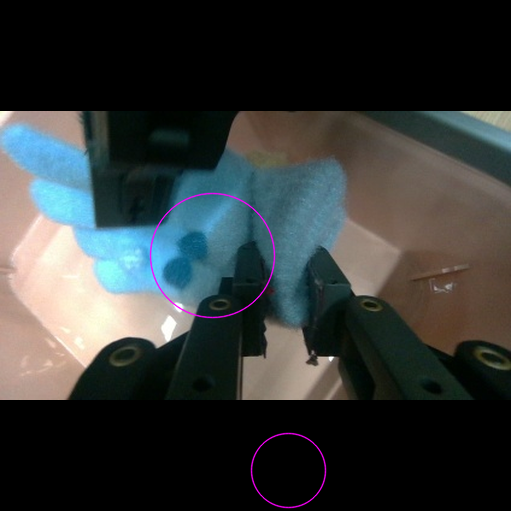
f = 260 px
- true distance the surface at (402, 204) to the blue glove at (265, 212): 61 millimetres
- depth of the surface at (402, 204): 111 millimetres
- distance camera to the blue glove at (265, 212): 96 millimetres
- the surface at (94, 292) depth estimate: 179 millimetres
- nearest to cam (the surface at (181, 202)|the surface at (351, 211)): The surface at (181, 202)
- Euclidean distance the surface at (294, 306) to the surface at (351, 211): 85 millimetres
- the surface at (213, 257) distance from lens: 99 millimetres
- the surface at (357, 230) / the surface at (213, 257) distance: 92 millimetres
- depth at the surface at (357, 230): 151 millimetres
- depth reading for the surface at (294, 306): 84 millimetres
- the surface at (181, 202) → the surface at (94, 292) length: 123 millimetres
